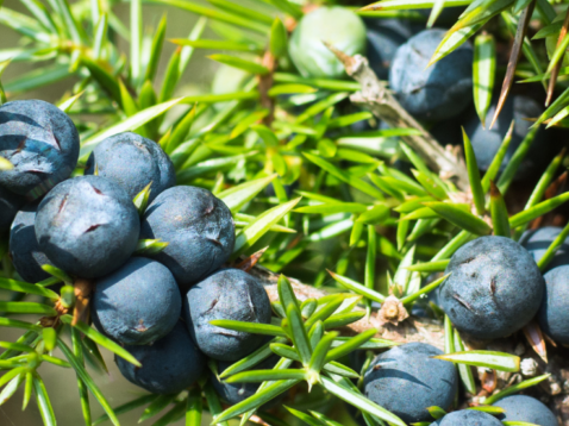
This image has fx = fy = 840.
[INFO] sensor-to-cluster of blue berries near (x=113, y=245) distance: 2 inches
